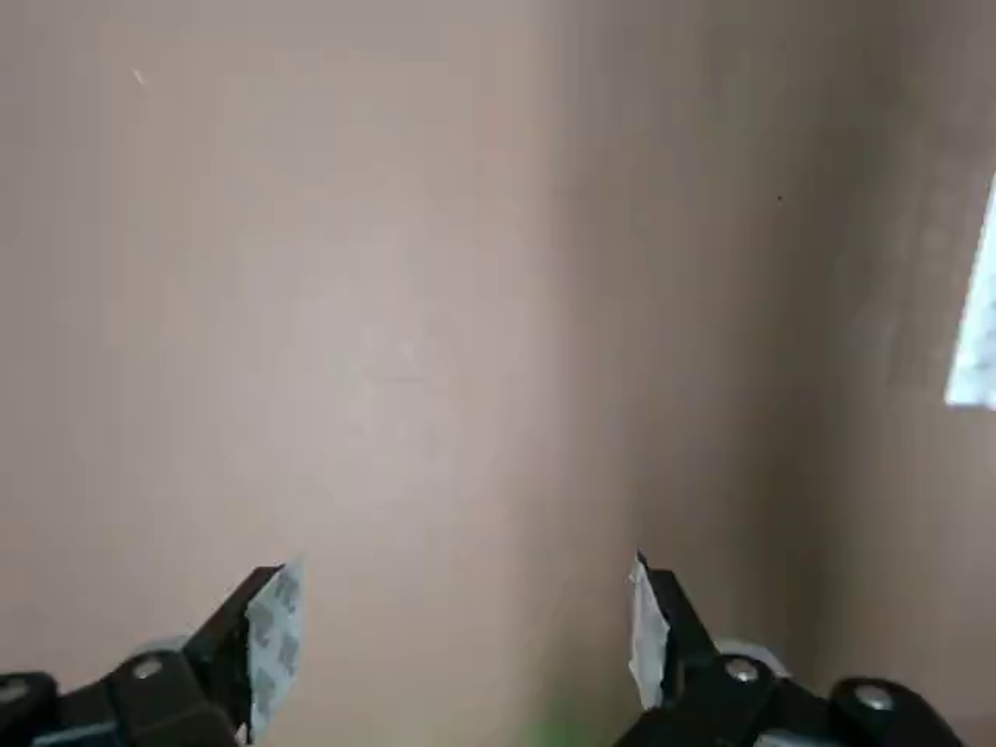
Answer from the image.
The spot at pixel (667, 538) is 0.0 in above the table.
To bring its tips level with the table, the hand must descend 15.9 in.
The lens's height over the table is 21.3 in.
